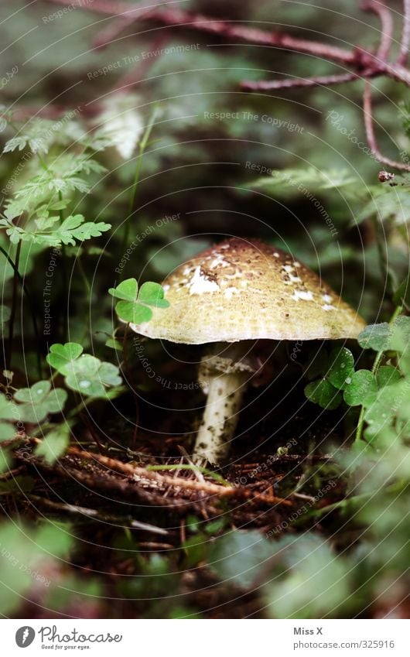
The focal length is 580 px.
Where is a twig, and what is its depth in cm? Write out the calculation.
Position in the image: (175, 480)
Edges: (68, 452), (289, 504)
Span in the image = sqrt((289 - 68)^2 + (504 - 452)^2) = 227 px
Real span: about 9.0 cm
Distance = focal length * real span / span in the image = 580 * 9.0 / 227 = 23.0 cm
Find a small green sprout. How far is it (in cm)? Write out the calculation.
Position in the image: (83, 370)
Edges: (49, 350), (117, 385)
Span in the image = sqrt((117 - 49)^2 + (385 - 350)^2) = 76 px
Real span: about 3.0 cm
Distance = focal length * real span / span in the image = 580 * 3.0 / 76 = 22.9 cm
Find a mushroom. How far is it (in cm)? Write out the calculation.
Position in the image: (242, 316)
Edges: (196, 453), (293, 258)
Span in the image = sqrt((293 - 196)^2 + (453 - 258)^2) = 218 px
Real span: about 9.0 cm
Distance = focal length * real span / span in the image = 580 * 9.0 / 218 = 23.9 cm
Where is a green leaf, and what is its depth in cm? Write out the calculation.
Position in the image: (240, 556)
Edges: (211, 566), (275, 545)
Span in the image = sqrt((275 - 211)^2 + (566 - 545)^2) = 67 px
Real span: about 2.4 cm
Distance = focal length * real span / span in the image = 580 * 2.4 / 67 = 20.8 cm
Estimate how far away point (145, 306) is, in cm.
23.1
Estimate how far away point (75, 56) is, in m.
0.30
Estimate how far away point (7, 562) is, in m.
0.21
